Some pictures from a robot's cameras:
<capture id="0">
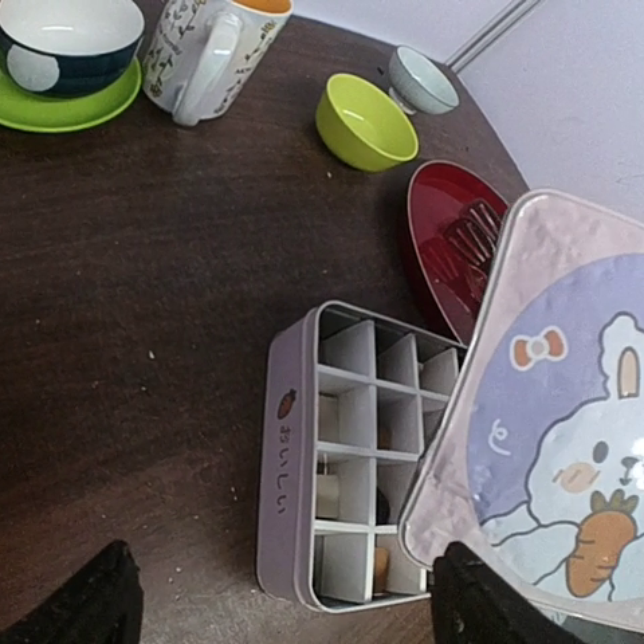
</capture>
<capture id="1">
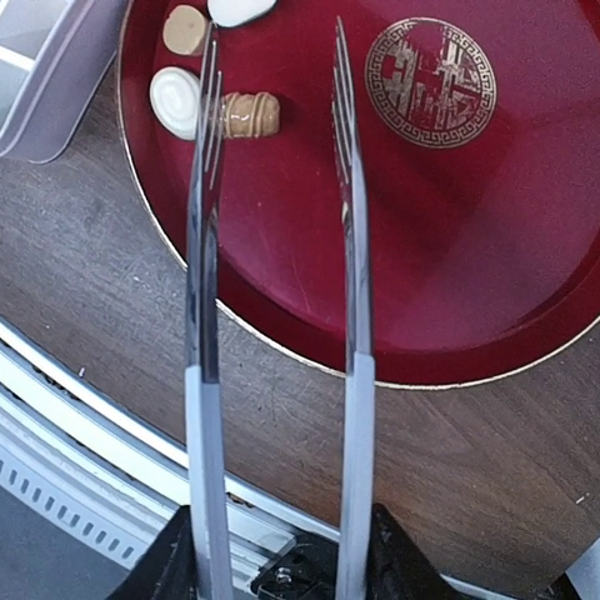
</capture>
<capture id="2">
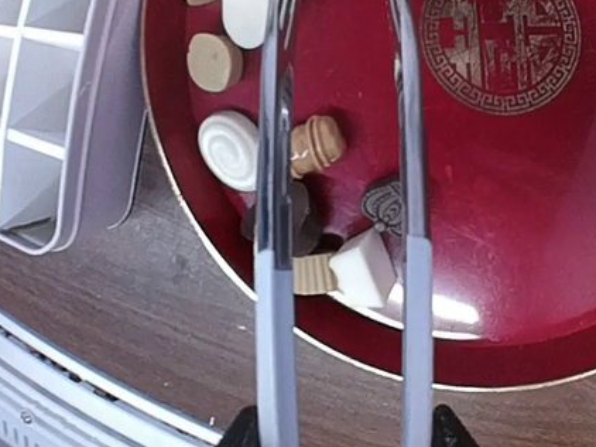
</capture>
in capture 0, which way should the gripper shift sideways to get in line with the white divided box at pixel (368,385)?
Right.

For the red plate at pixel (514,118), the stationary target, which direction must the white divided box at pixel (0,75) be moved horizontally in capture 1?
Right.

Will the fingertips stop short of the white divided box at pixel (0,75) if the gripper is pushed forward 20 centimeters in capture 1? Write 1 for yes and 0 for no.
0

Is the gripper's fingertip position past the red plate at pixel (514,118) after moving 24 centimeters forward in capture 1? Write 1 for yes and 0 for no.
1

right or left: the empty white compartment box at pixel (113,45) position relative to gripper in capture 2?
Left.

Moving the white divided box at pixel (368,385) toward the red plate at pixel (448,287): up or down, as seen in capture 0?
Up.

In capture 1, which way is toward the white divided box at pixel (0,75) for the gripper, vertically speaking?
Up.

